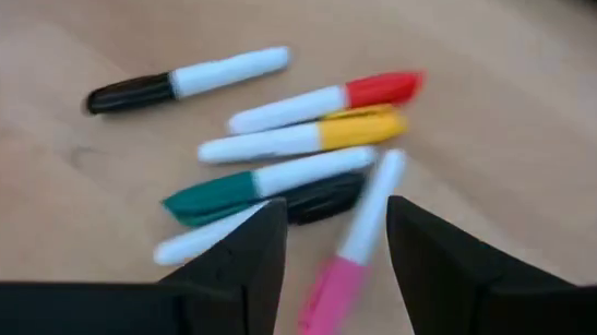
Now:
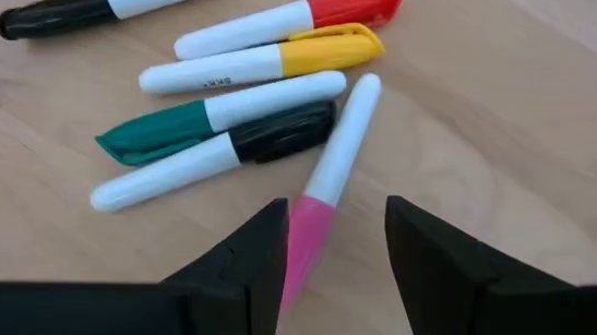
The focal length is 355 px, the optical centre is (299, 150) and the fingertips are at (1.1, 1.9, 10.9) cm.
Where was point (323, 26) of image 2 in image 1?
[354, 107]
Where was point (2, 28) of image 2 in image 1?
[89, 105]
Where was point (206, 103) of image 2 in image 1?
[255, 173]
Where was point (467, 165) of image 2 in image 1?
[477, 228]
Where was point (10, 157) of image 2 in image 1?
[86, 215]
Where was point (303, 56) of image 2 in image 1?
[338, 133]
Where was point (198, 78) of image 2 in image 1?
[248, 150]
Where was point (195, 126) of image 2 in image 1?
[245, 192]
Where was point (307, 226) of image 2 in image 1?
[340, 283]
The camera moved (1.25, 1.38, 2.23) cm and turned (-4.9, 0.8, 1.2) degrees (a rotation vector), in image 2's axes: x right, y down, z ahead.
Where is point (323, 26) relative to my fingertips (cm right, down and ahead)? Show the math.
Match in image 1: (354, 107)
Lens distortion: small
Without the rotation = (354, 107) rotated by (4.9, -0.8, -1.2) degrees = (348, 75)
Shift in y = 75 - 26 = 49 px
Pixels from centre = 75 - 150 = -75 px
Depth = (focal length × move down - pixels from centre × move ahead) / shift = (355 × 1.38 - (-75) × 2.23) / 49 = (489.9 - (-167.25)) / 49 = 657.15 / 49 = 13.4 cm
Right of the camera = (x - centre x) × depth / focal length = (323 - 299) × 13.4 / 355 = 0.9 cm
Down from the camera = (y - centre y) × depth / focal length = (26 - 150) × 13.4 / 355 = -4.7 cm
From the fingertips = (right, down, depth) - fingertips = (0.9, -4.7, 13.4) - (1.1, 1.9, 10.9) = (-0.2, -6.6, 2.5) cm
Would closing now pinch that exact spot? no
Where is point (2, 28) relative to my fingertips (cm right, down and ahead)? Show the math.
Match in image 1: (89, 105)
Lens distortion: small
Without the rotation = (89, 105) rotated by (4.9, -0.8, -1.2) degrees = (78, 78)
Shift in x = 78 - 2 = 76 px
Pixels from centre = 78 - 299 = -221 px
Depth = (focal length × move right - pixels from centre × move ahead) / shift = (355 × 1.25 - (-221) × 2.23) / 76 = (443.75 - (-492.83)) / 76 = 936.58 / 76 = 12.3 cm
Right of the camera = (x - centre x) × depth / focal length = (2 - 299) × 12.3 / 355 = -10.3 cm
Down from the camera = (y - centre y) × depth / focal length = (28 - 150) × 12.3 / 355 = -4.2 cm
From the fingertips = (right, down, depth) - fingertips = (-10.3, -4.2, 12.3) - (1.1, 1.9, 10.9) = (-11.4, -6.1, 1.4) cm
Would closing now pinch that exact spot? no
